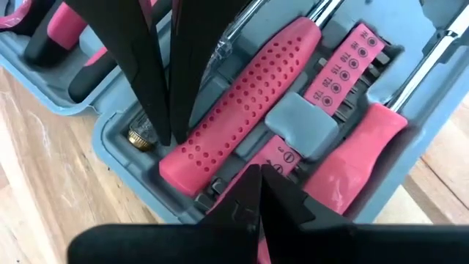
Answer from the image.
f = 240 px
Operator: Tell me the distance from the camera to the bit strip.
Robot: About 10.5 centimetres
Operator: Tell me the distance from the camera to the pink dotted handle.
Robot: About 10.7 centimetres
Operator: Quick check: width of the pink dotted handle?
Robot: About 2.0 centimetres
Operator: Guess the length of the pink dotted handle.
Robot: About 9.9 centimetres
